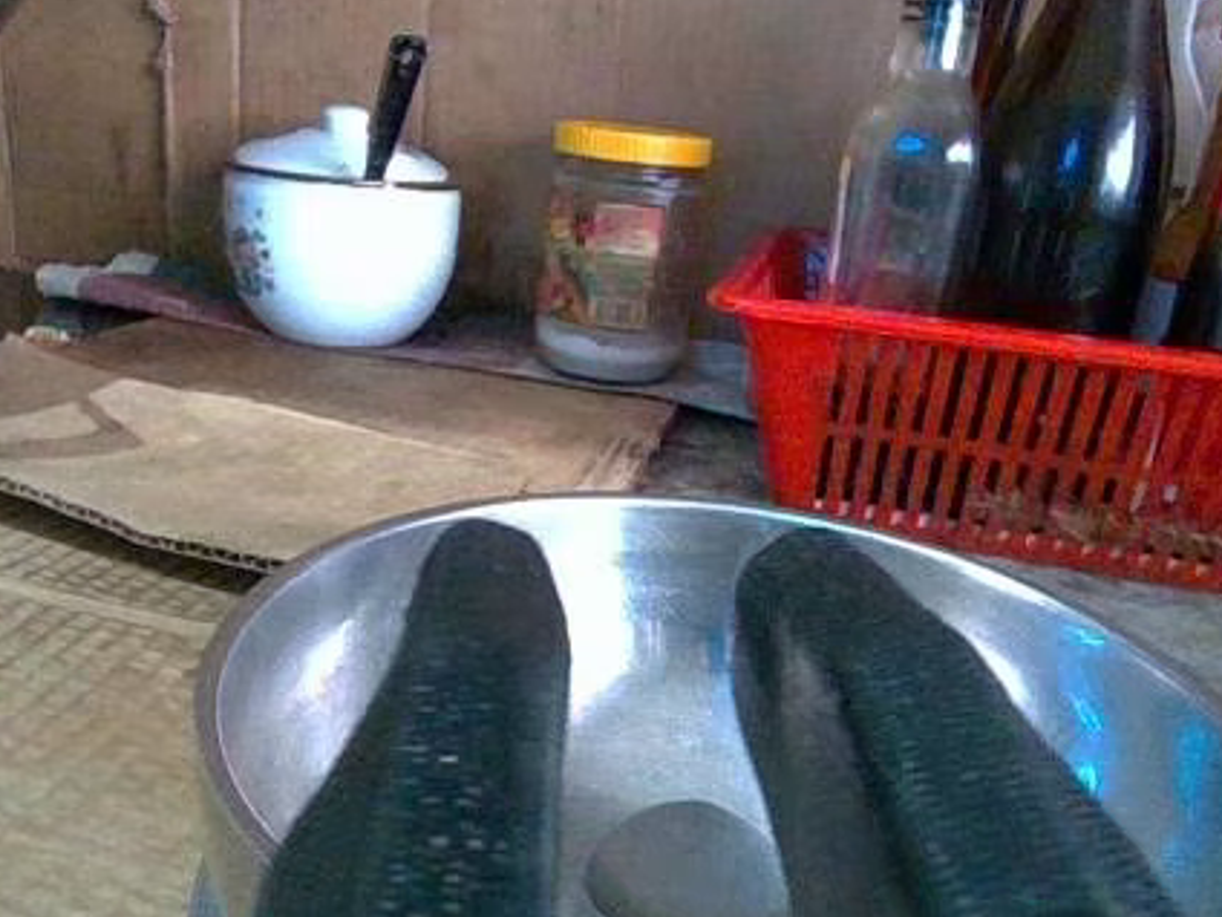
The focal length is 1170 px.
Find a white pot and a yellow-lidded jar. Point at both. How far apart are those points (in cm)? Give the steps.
White pot: pixel (341, 260), depth ≈ 53.7 cm
Yellow-lidded jar: pixel (623, 211), depth ≈ 52.2 cm
Difference across the image ≈ 13.0 cm
Depth difference = 53.7 − 52.2 = 1.5 cm
Straight-line distance = √(difference across the image² + depth difference²) = √(13.0² + 1.5²) = 13.1 cm
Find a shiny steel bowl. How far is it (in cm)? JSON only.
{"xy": [1194, 785], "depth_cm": 16.9}
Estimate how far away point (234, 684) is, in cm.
15.7
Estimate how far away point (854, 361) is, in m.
0.38
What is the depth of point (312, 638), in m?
0.18
